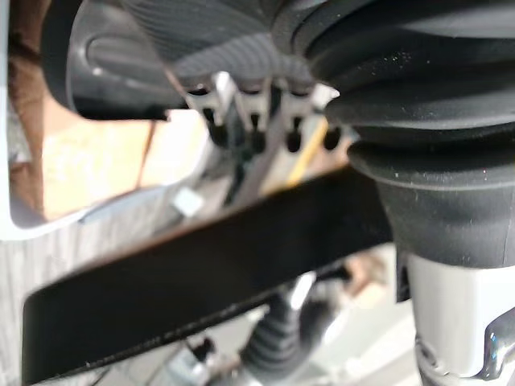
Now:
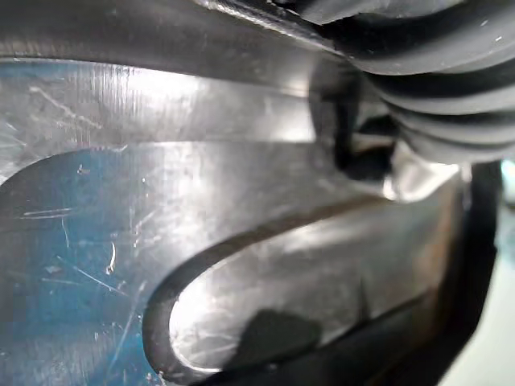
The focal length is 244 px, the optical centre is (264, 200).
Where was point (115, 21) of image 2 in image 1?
out of view
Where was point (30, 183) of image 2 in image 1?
out of view
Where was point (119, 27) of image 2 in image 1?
out of view
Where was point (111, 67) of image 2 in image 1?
out of view
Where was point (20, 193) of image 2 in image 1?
out of view
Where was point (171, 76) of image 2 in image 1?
out of view
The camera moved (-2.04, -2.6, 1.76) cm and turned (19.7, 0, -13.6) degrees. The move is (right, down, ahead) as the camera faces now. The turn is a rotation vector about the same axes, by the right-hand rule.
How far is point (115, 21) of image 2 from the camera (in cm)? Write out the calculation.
In image 1: out of view, so can't triangulate
Depth ≈ 5.3 cm
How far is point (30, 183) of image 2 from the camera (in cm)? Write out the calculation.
In image 1: out of view, so can't triangulate
Depth ≈ 5.5 cm
